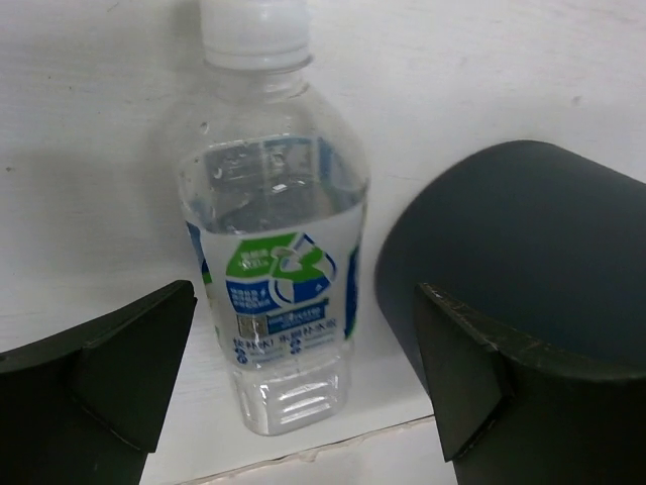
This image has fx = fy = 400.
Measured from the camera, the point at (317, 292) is 14 cm away.
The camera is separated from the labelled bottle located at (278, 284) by 13 cm.
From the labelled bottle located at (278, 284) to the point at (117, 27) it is 10 cm.
